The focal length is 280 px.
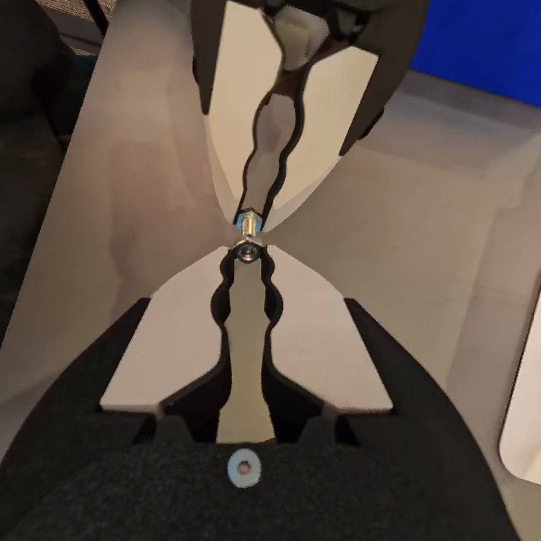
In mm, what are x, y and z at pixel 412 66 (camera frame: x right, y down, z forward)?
(138, -203, 295)

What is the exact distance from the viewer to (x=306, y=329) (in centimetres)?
8.4

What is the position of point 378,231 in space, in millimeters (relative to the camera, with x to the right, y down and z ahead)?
(105, -39, 291)

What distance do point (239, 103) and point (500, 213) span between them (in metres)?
0.305

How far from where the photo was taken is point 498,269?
30.6 centimetres

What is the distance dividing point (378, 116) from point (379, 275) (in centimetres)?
17.1

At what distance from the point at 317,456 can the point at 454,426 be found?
1.27 inches

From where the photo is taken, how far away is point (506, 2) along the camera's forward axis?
0.216m

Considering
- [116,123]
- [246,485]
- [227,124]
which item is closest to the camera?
[246,485]

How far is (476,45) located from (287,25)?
22.2cm

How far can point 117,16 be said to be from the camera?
0.857 feet

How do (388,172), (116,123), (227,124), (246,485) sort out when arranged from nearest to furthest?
(246,485)
(227,124)
(116,123)
(388,172)

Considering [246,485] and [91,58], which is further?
[91,58]

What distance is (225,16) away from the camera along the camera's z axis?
111 millimetres

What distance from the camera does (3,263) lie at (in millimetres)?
249

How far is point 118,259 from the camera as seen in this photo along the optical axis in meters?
0.256

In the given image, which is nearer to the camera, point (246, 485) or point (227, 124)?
point (246, 485)

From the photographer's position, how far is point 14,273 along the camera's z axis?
0.301 meters

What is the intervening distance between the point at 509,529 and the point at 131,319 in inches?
3.60

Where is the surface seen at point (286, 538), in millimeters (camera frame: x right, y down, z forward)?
(2, 39, 42)

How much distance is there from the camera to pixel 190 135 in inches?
10.57

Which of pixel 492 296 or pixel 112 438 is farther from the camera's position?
pixel 492 296

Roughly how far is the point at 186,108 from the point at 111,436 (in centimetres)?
29.2
